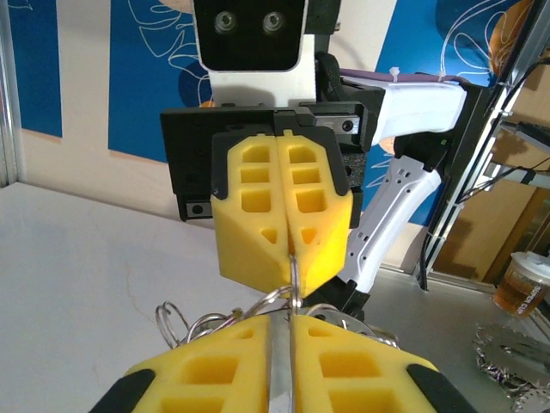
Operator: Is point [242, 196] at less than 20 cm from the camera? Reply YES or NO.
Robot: YES.
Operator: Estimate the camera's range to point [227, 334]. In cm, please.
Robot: 7.9 cm.
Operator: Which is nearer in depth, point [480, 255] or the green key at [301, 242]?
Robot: There isn't a green key in this view.
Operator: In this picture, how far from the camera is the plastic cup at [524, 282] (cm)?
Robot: 72.4 cm.
